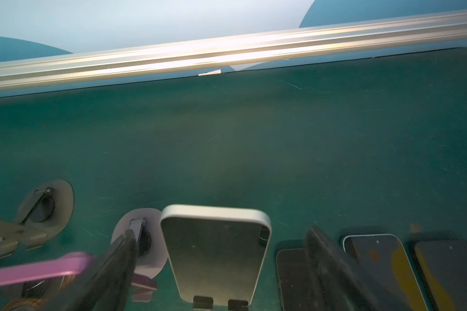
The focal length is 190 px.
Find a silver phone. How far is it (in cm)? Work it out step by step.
Pixel: (209, 266)
Edges: (168, 255), (263, 261)
Span in the image = √((263 − 168)² + (261 − 255)²) = 95 px
Real span ≈ 7.1 cm
Distance from the camera = focal length × real span ÷ span in the image = 190 × 7.1 ÷ 95 = 14.2 cm
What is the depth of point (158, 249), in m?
0.248
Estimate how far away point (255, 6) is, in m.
0.287
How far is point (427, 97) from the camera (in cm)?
32.9
